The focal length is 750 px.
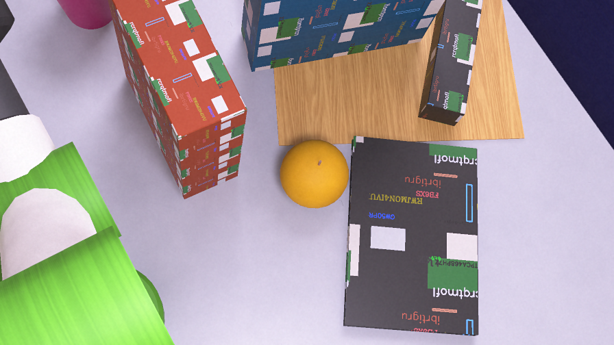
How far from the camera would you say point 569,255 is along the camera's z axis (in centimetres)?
83.6

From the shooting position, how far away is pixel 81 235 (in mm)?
461

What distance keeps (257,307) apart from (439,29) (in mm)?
372

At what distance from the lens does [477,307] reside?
2.596 ft

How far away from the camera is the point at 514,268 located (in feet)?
2.70

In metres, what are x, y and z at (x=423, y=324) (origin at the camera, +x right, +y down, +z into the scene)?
(0.120, 0.156, 0.778)

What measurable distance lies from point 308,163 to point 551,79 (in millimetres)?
338

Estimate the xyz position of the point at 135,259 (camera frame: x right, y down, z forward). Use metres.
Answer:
(-0.176, 0.089, 0.774)

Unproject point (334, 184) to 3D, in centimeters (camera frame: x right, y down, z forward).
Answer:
(2.8, 1.2, 76.3)

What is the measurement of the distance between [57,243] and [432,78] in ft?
1.66

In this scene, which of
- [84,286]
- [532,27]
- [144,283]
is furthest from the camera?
[532,27]

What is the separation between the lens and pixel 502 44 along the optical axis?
90.2cm

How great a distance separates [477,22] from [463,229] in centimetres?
23.8

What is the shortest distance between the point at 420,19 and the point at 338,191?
0.708 feet

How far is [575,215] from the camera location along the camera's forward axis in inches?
33.51

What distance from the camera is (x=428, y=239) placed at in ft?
2.64

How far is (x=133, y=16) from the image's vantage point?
639mm

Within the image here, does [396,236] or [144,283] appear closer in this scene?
[144,283]

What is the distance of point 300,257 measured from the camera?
2.613 feet

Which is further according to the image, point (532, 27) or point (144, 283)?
point (532, 27)

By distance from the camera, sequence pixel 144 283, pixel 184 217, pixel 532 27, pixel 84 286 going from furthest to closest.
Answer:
pixel 532 27, pixel 184 217, pixel 144 283, pixel 84 286

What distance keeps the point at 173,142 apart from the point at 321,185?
0.17 m

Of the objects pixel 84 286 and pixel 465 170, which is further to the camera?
pixel 465 170
